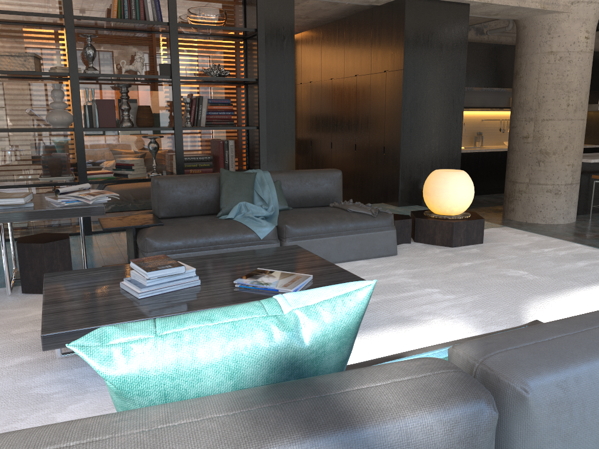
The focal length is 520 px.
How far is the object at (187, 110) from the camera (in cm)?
552.5
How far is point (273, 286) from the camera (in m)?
2.606
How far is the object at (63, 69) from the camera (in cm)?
498.4
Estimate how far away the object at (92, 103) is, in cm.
533.7
